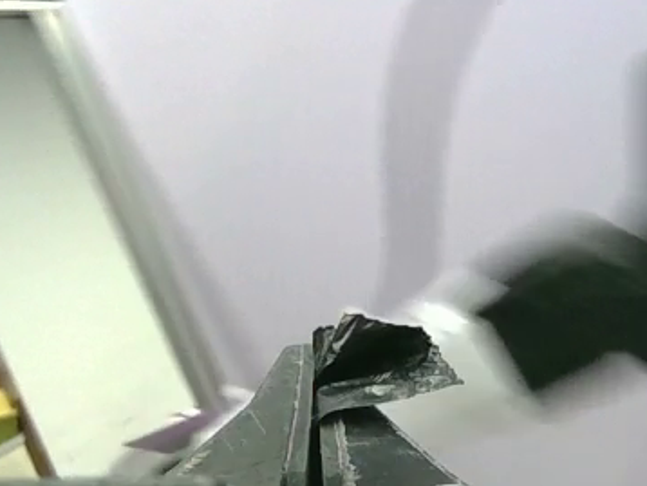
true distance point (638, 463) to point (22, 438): 197.0 centimeters.
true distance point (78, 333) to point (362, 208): 184.1 centimeters.
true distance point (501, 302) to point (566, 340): 2.9 centimeters.
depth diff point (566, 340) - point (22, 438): -182.6 centimeters.
